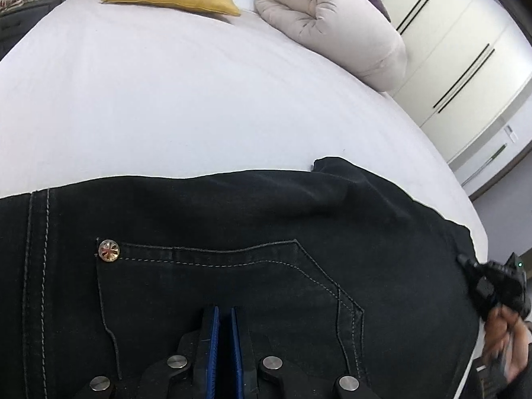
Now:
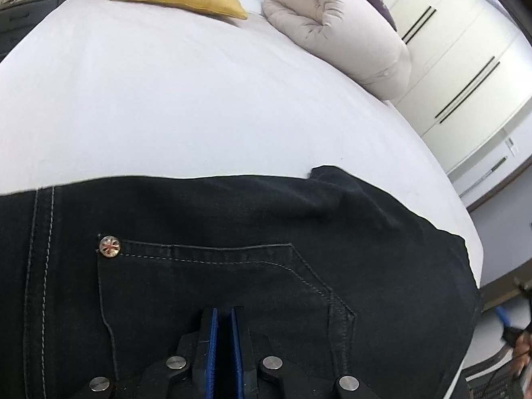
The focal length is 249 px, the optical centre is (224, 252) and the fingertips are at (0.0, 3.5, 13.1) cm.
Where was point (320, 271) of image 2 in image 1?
[326, 268]
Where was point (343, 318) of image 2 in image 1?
[351, 315]
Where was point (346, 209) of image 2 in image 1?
[352, 203]
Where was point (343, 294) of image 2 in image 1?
[350, 291]
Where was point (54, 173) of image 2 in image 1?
[53, 175]
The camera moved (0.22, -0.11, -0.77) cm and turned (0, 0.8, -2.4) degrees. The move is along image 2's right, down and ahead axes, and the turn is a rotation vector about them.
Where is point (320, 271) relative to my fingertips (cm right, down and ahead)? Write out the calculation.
Same point in image 1: (326, 268)
Lens distortion: small
Without the rotation = (326, 268) rotated by (0, -0.8, 2.4) degrees = (321, 272)
Shift in x = 321 - 320 = 1 px, too small to triangulate
Depth by eye ~ 16.2 cm
Right of the camera ~ 6.6 cm
Down from the camera ~ 1.3 cm
From the fingertips = (right, down, depth) - fingertips = (6.6, 1.3, 16.2) - (0.0, 3.5, 13.1) = (6.6, -2.2, 3.1) cm
Between the fingers? no
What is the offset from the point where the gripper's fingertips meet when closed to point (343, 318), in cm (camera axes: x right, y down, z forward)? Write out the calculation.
Same point in image 1: (351, 315)
Lens distortion: too large to triangulate
Depth by eye ~ 15.2 cm
Right of the camera ~ 8.1 cm
Down from the camera ~ 4.5 cm
From the fingertips = (right, down, depth) - fingertips = (8.1, 4.5, 15.2) - (0.0, 3.5, 13.1) = (8.1, 1.0, 2.1) cm
Between the fingers? no
